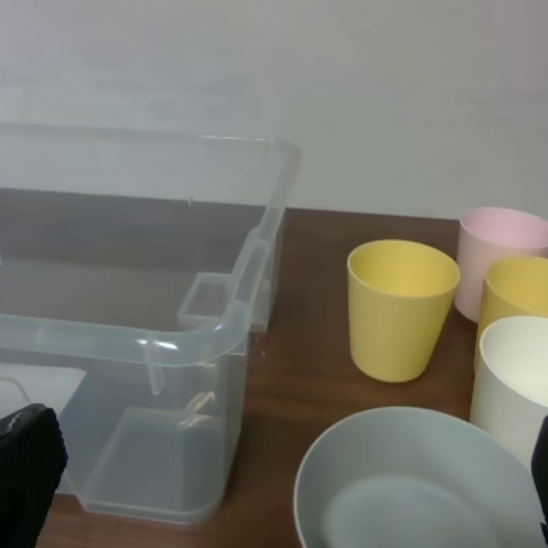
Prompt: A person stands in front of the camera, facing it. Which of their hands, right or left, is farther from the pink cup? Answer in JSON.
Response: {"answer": "right"}

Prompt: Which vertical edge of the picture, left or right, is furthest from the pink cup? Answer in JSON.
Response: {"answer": "left"}

